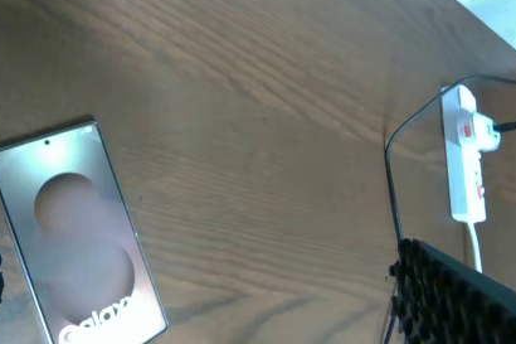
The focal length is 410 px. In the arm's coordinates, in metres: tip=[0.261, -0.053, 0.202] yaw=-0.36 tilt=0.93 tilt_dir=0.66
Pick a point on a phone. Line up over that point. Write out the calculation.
Phone: at (78, 247)
Spot straight below the gripper: (15, 247)
Error right in the picture ≈ 0.040 m
Error up in the picture ≈ 0.000 m
Picture right, in the arm's axes = (cos(yaw), sin(yaw)) = (cos(-0.36), sin(-0.36)) = (0.936, -0.352)
Picture up, in the arm's axes = (-sin(yaw), cos(yaw)) = (0.352, 0.936)
Move = error right × picture right + error up × picture up = 0.040 × (0.936, -0.352) + 0.000 × (0.352, 0.936) = (0.037, -0.014) m
Target = tip + move = (0.261, -0.053) + (0.037, -0.014) = (0.298, -0.067) m
Length of the move = √(0.037² + (-0.014)²) = 0.040 m
Lined up before moving (within 0.02 m)? 0.040 ≥ 0.02, so no
